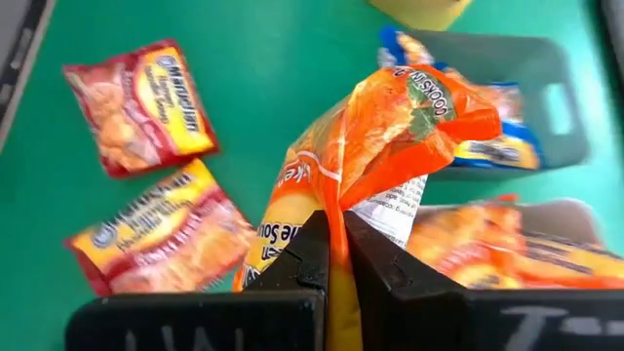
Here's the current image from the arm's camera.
Of the spot at (x=284, y=93) and the spot at (x=357, y=331), the lower depth value goes to the spot at (x=357, y=331).
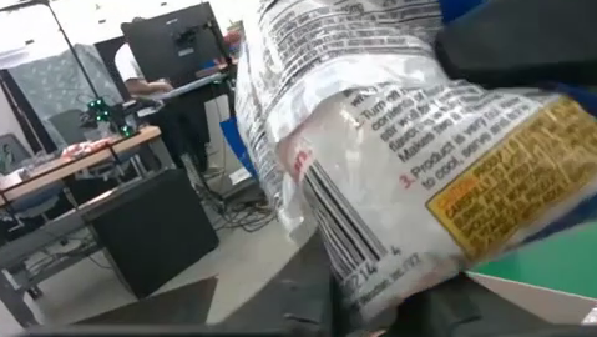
Of the spot at (x=166, y=79) and the spot at (x=368, y=221), the lower depth value goes to the spot at (x=368, y=221).
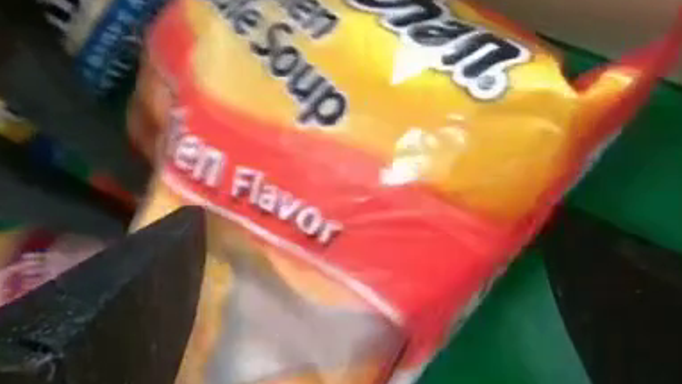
Of the spot at (x=629, y=352) and the spot at (x=295, y=115), the lower depth value goes to the spot at (x=629, y=352).
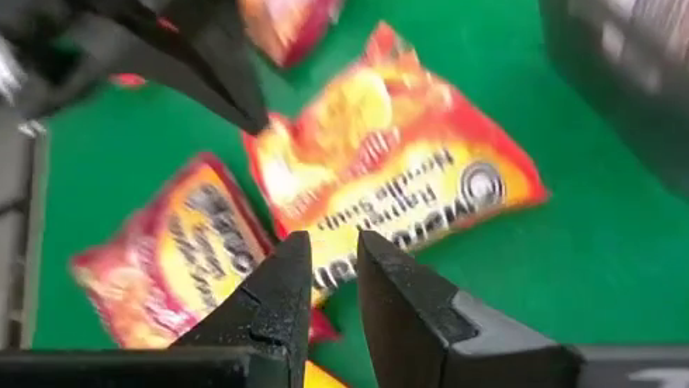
Of the spot at (x=7, y=26) and the spot at (x=637, y=309), the lower depth value goes to the spot at (x=7, y=26).
